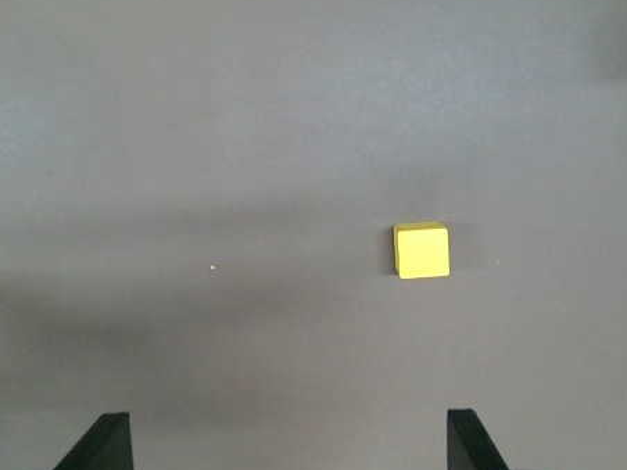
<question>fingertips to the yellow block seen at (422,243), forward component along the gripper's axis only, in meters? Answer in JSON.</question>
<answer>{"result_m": 0.368}</answer>
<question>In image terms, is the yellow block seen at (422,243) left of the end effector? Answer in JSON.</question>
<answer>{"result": false}</answer>
